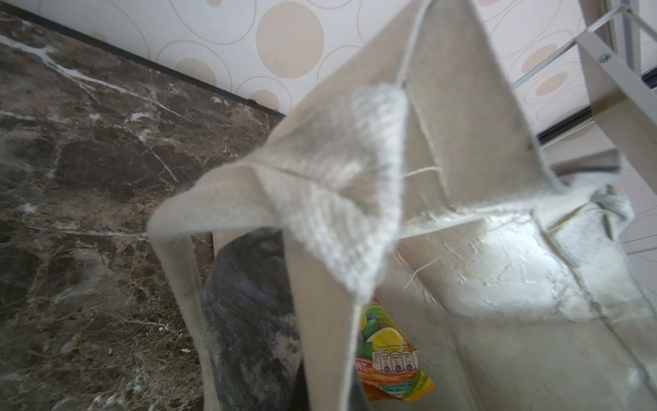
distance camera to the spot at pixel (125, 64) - 29 centimeters
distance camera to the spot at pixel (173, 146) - 28 centimeters
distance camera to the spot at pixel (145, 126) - 27 centimeters
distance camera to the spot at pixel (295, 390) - 6 centimeters
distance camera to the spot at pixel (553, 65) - 48 centimeters
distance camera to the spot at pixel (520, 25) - 40 centimeters
